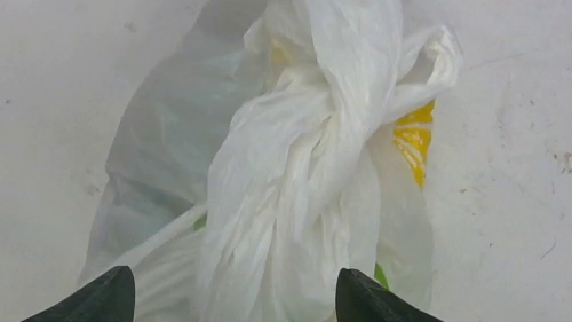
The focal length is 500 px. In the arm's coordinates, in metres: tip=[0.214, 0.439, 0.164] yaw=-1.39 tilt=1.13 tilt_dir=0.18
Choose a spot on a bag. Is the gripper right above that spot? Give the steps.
Bag: pixel (265, 166)
Where the gripper would land: (233, 288)
Error right in the image ≈ 0.012 m
Error up in the image ≈ 0.044 m
Image right, in the arm's axes = (cos(yaw), sin(yaw)) = (cos(-1.39), sin(-1.39)) = (0.180, -0.984)
Image up, in the arm's axes = (-sin(yaw), cos(yaw)) = (0.984, 0.180)
Move = error right × image right + error up × image up = 0.012 × (0.180, -0.984) + 0.044 × (0.984, 0.180) = (0.045, -0.004) m
Target = tip + move = (0.214, 0.439) + (0.045, -0.004) = (0.259, 0.435) m
Length of the move = √(0.045² + (-0.004)²) = 0.045 m
Lined up (within 0.02 m)? 0.045 ≥ 0.02, so no
